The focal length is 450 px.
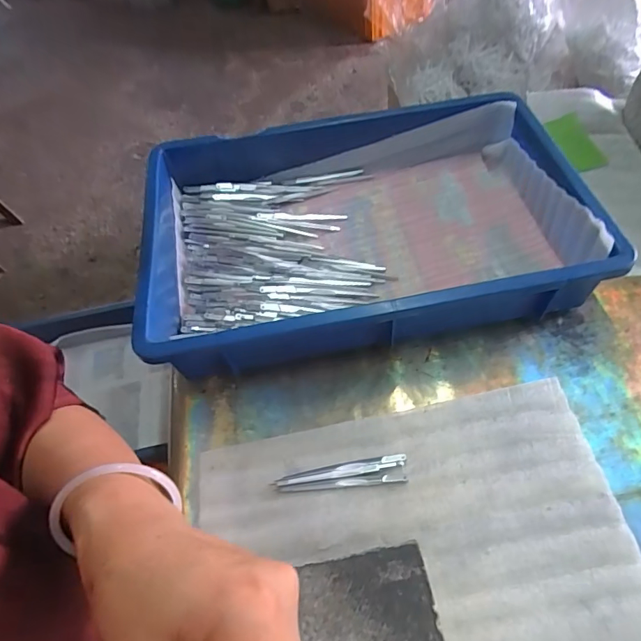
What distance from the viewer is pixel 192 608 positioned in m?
0.16

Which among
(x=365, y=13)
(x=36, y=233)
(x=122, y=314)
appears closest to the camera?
(x=122, y=314)

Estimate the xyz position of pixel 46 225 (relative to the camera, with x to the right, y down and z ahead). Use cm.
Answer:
(-86.8, -29.5, 152.9)

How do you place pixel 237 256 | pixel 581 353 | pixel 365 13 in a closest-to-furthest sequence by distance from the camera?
pixel 581 353
pixel 237 256
pixel 365 13

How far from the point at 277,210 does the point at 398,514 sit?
0.36 metres

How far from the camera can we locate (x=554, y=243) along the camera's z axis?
0.46 meters

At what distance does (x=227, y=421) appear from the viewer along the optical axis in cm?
41.3

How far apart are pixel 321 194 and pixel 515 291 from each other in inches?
11.19

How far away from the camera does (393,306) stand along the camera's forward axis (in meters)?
0.37

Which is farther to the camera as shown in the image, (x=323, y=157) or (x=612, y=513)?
(x=323, y=157)

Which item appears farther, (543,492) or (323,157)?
(323,157)

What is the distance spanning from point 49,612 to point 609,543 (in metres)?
0.36

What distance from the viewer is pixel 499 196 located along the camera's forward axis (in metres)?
0.54

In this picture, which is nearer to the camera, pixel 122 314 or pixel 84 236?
pixel 122 314

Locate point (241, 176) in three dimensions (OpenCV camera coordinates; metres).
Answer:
(-0.094, -0.173, 0.571)

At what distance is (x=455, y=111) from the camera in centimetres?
53.9

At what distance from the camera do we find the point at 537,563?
307 millimetres

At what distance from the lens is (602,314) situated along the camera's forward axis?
0.43 meters

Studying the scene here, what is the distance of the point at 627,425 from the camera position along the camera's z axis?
0.36 m

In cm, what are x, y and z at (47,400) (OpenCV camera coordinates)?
(-18.0, 5.5, 30.9)

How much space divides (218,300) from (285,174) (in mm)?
201

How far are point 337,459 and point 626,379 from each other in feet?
0.89

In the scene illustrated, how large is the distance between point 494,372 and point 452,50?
0.89 m
